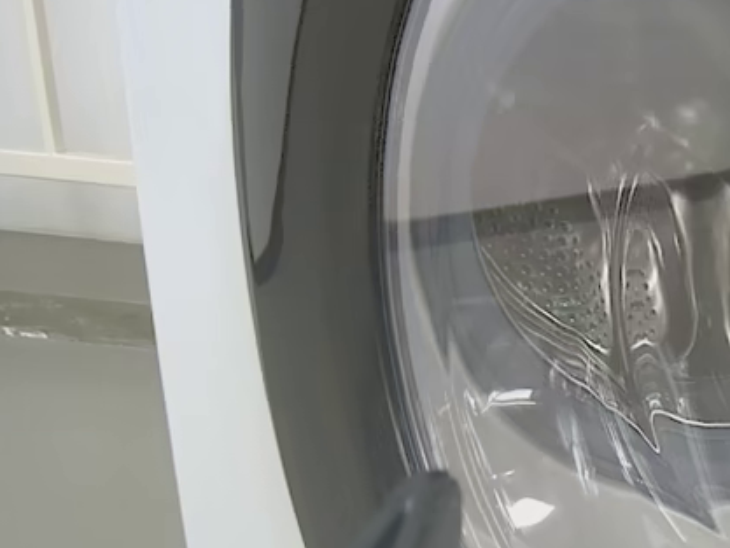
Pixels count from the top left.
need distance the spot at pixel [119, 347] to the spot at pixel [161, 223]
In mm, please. 904
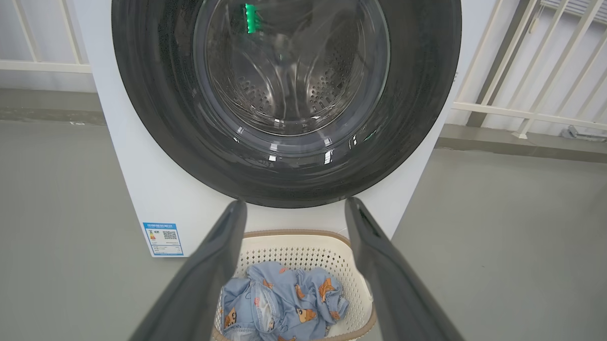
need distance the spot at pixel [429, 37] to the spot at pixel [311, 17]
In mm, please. 171
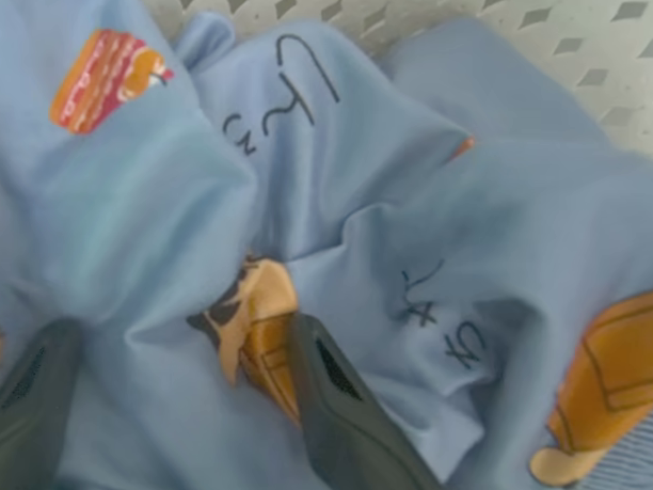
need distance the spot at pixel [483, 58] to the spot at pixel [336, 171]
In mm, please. 49
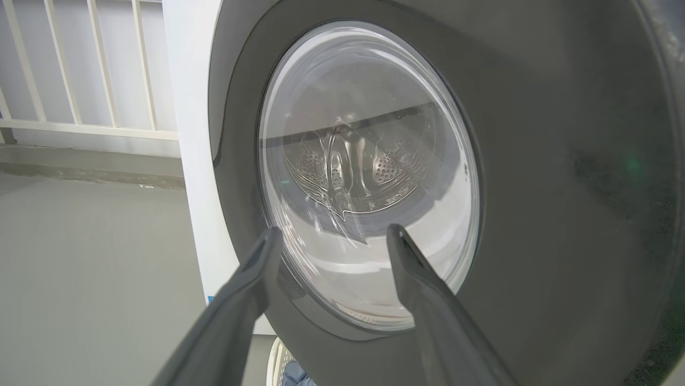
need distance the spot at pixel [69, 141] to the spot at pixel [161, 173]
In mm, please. 527
